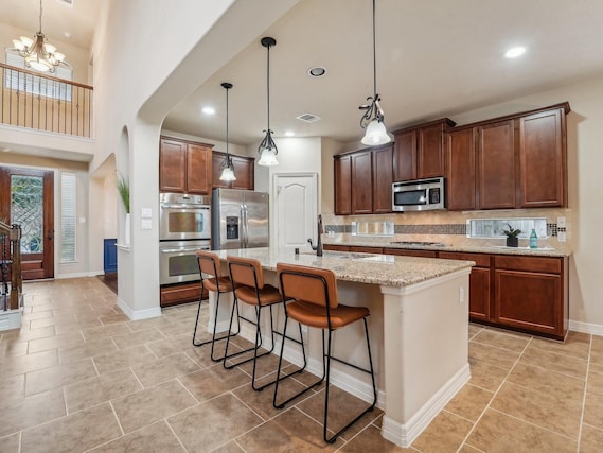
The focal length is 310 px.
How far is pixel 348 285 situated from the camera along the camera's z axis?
7.03ft

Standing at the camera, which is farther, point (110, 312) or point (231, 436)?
point (110, 312)

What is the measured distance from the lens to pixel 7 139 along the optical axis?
546cm

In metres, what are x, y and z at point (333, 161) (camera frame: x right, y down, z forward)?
(0.58, -1.18, 5.55)

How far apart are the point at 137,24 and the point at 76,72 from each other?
4.86 metres

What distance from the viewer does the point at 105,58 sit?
5.61m

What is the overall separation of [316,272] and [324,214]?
3807mm

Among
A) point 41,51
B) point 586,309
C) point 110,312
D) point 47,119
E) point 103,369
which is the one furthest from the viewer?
point 47,119

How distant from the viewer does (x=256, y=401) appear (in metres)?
2.04

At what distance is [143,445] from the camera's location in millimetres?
1641

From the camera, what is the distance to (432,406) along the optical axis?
186 cm

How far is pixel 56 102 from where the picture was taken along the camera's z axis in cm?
673

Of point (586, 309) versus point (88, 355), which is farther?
point (586, 309)

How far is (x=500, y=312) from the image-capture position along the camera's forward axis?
3334 millimetres

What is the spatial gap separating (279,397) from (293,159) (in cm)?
409

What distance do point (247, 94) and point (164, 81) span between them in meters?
1.13

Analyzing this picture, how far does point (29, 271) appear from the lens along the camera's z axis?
6.45 meters

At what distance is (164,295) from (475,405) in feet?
12.5

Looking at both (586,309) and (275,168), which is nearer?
(586,309)

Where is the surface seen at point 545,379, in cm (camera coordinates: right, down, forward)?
(185, 116, 230)

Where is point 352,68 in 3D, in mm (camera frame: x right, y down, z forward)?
(515, -1595, 3081)

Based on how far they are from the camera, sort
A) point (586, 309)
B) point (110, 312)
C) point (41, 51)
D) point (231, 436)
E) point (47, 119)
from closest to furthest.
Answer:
point (231, 436) < point (586, 309) < point (110, 312) < point (41, 51) < point (47, 119)

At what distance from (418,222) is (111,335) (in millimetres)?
4288
